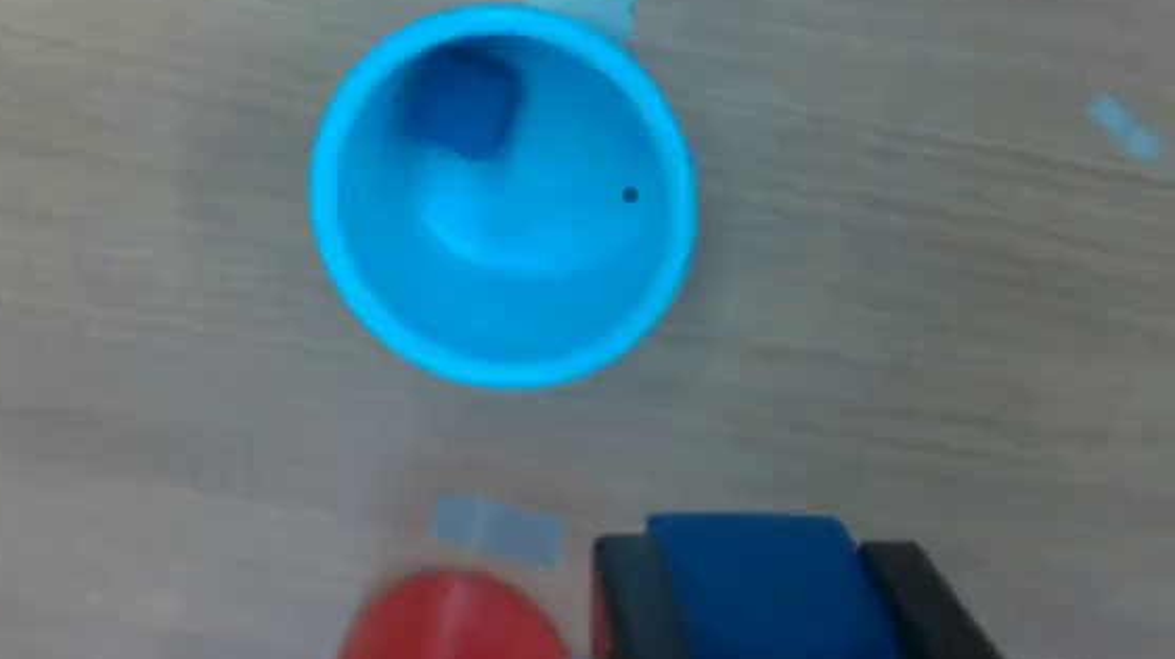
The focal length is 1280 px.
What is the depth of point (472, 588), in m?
0.42
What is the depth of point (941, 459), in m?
0.40
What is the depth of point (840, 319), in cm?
39.3
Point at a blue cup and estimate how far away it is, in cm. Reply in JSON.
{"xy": [501, 178], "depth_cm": 39.4}
